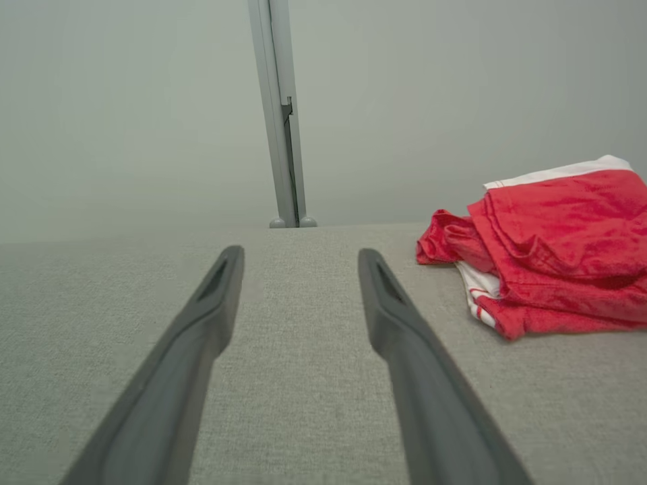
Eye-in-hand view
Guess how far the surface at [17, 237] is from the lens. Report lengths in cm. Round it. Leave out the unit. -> 83
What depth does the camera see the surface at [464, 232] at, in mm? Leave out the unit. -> 334
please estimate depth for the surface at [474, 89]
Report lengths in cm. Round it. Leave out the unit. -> 62
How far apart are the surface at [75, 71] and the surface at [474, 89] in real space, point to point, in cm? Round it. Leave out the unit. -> 79
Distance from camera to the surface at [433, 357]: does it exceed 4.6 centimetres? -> yep
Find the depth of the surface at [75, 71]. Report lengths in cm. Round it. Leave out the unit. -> 62
